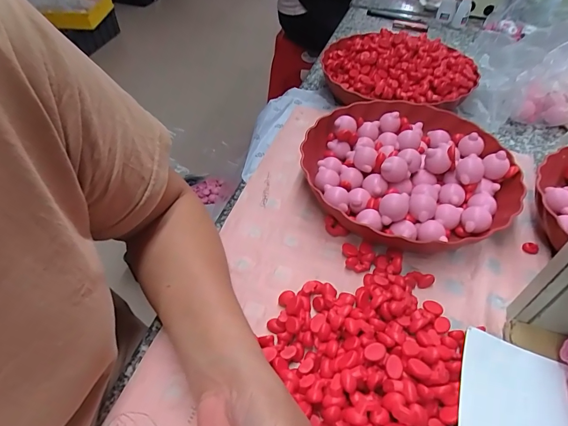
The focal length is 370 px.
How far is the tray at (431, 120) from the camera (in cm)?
43.9
